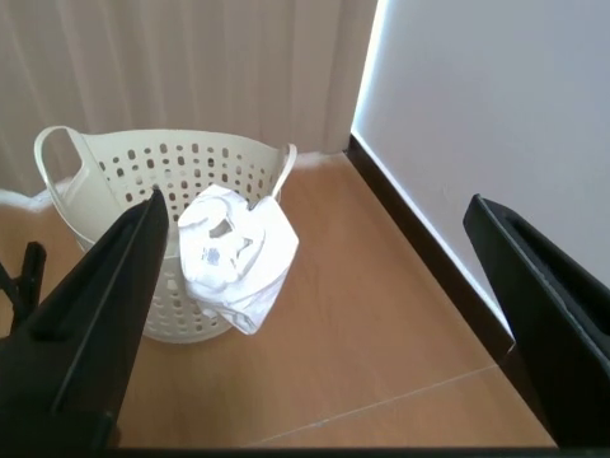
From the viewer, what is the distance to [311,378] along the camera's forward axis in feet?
2.722

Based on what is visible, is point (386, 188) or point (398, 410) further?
point (386, 188)

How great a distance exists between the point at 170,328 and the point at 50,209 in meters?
0.607

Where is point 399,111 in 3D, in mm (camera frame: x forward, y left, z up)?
(1097, -251, 313)

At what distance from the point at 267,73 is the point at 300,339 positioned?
28.65 inches

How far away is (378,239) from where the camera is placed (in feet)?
3.736

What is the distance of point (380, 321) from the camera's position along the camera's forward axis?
3.101 ft

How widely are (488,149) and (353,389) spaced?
1.840ft

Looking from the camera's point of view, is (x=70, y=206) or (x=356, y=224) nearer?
(x=70, y=206)

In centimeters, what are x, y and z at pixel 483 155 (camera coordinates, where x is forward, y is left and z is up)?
(85.9, -37.0, 15.2)

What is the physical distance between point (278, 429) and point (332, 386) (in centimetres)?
13.7

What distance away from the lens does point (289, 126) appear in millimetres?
1282

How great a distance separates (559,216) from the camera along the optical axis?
0.727 m

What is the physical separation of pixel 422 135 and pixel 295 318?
0.551 metres

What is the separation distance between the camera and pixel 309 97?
4.034 ft

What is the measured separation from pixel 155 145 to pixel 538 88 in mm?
751

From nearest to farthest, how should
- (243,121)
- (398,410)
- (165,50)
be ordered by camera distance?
(398,410) < (165,50) < (243,121)

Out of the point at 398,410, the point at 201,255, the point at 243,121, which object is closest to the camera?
the point at 201,255

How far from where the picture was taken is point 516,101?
0.762 metres

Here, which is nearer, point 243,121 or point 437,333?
point 437,333

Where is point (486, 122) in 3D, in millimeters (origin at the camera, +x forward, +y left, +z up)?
(836, -365, 215)

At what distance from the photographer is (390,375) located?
33.58 inches

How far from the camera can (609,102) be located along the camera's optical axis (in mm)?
615
